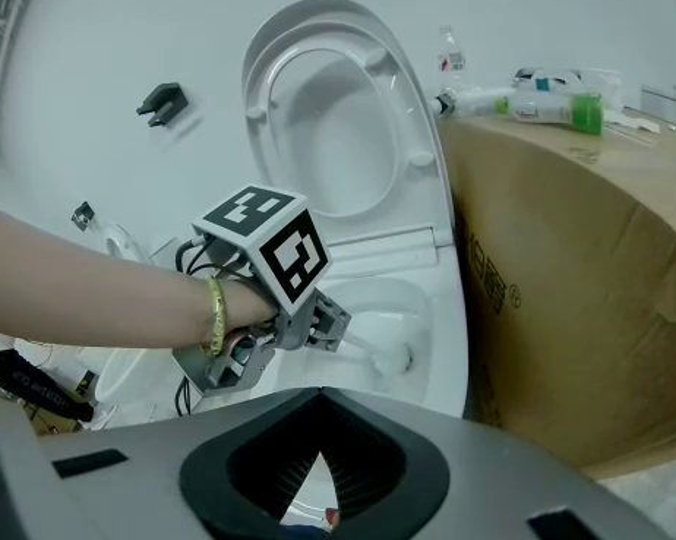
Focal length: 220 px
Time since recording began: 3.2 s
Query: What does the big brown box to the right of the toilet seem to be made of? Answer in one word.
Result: Cardboard
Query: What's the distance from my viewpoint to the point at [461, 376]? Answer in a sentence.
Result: I'd say 0.252m.
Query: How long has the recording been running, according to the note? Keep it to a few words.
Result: 3.2 s
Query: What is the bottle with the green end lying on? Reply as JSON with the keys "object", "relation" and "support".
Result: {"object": "bottle with green end", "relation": "on", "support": "large brown box"}
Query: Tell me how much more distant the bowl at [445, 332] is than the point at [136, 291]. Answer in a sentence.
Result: The bowl at [445, 332] is 0.195m farther back.
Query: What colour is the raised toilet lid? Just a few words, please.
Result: White
